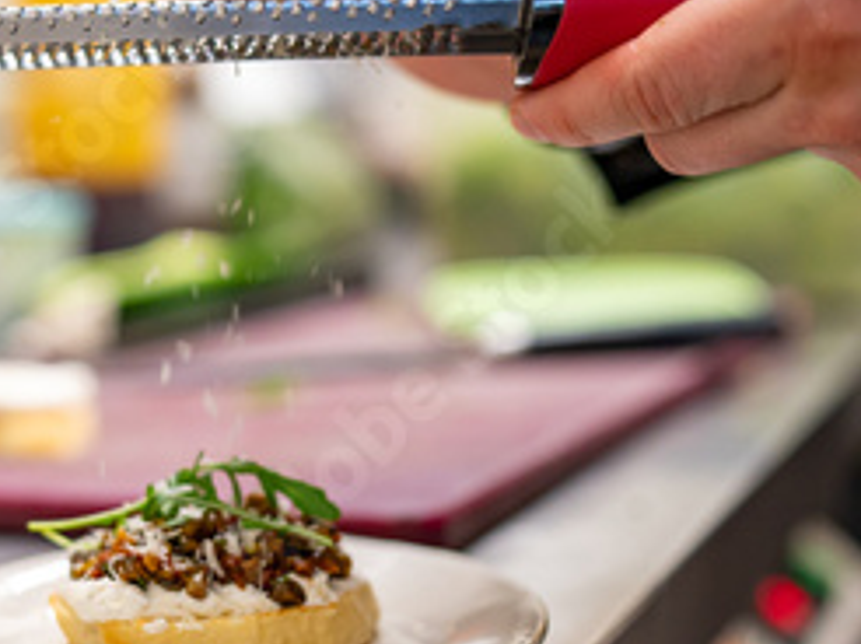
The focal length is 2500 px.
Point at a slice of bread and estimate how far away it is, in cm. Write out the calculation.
Pixel: (225, 635)
Edge pixels: (71, 642), (376, 628)
Size in the image = √((376 - 71)² + (642 - 628)²) = 305 px
True size ≈ 7.9 cm
Depth = focal length × true size / size in the image = 2500 × 7.9 / 305 = 64.8 cm
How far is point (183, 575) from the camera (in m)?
0.657
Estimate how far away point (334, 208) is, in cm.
145.5
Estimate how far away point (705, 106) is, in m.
0.648
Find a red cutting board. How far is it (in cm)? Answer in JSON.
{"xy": [306, 428], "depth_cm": 98.5}
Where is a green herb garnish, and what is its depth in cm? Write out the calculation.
Pixel: (208, 498)
Edge pixels: (29, 526), (323, 495)
Size in the image = √((323 - 29)² + (526 - 495)²) = 296 px
True size ≈ 8.1 cm
Depth = focal length × true size / size in the image = 2500 × 8.1 / 296 = 68.4 cm
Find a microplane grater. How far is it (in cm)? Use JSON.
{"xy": [211, 29], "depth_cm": 64.6}
